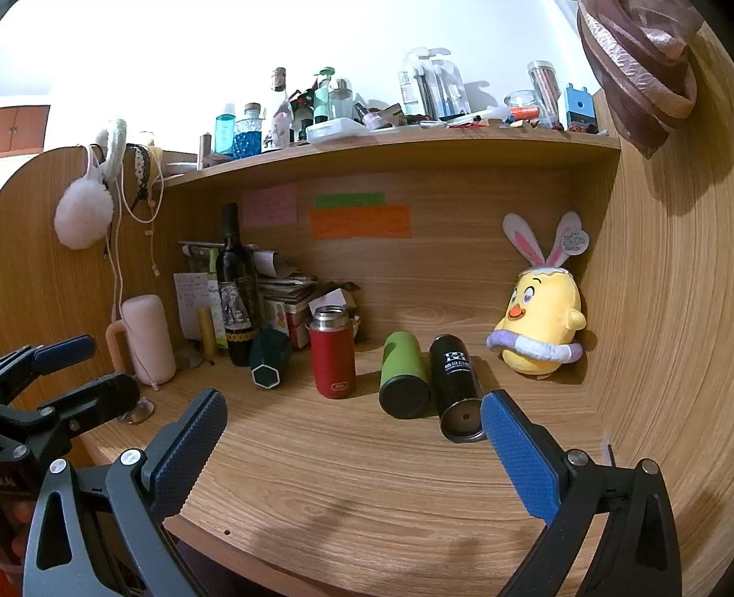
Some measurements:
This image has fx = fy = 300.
Find the depth of the surface at (401, 119).
1) 116 millimetres
2) 325 millimetres
3) 231 millimetres
4) 164 millimetres
2
Camera distance of the surface at (286, 496)?
1) 243 millimetres
2) 513 millimetres
1
Say which is nearer to the lens: the surface at (442, 557) or the surface at (496, 362).
1) the surface at (442, 557)
2) the surface at (496, 362)
1
At what distance from the camera does the surface at (531, 147) appear?
1) 319 millimetres
2) 555 millimetres
3) 968 millimetres
1
How far are the surface at (496, 362) and the surface at (471, 555) from each other?
1) 380 millimetres
2) 614 millimetres
3) 236 millimetres
1
How far does the camera sit from the surface at (471, 555)?
1) 168 millimetres
2) 90 millimetres
1
